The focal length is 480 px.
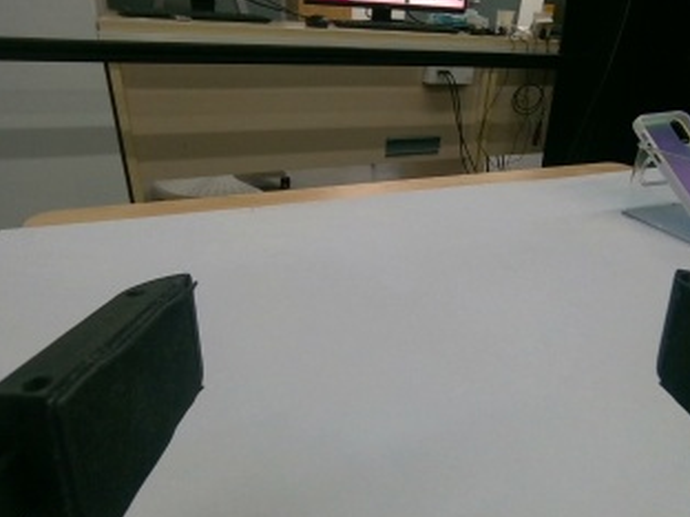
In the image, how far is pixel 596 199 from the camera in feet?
1.683

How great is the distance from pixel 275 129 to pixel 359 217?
3.616ft

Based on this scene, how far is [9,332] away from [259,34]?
1222 millimetres

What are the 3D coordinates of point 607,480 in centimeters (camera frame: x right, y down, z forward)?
(11.1, 9.4, 19.4)

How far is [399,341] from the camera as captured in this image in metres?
0.281

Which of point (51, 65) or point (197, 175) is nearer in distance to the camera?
point (51, 65)

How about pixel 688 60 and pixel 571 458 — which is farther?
pixel 688 60

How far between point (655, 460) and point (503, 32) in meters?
1.804

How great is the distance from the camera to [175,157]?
1410mm

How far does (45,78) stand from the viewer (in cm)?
119.1

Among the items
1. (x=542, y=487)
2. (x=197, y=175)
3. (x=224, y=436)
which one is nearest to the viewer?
(x=542, y=487)

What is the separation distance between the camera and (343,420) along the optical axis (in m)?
0.225

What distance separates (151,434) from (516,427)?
0.189 metres

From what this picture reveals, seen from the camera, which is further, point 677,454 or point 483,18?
point 483,18

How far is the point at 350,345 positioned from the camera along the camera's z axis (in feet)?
0.906

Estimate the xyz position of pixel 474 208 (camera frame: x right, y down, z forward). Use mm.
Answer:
(132, -51, 480)

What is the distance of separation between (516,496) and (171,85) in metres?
1.366

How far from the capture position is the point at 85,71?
121.6 centimetres

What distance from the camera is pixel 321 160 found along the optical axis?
157.2cm

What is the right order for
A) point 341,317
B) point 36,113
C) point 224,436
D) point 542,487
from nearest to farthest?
point 542,487 < point 224,436 < point 341,317 < point 36,113

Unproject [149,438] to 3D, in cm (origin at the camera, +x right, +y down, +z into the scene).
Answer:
(-3.0, 2.8, 7.7)

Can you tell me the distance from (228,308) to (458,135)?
60.35 inches

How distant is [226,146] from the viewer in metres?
1.447
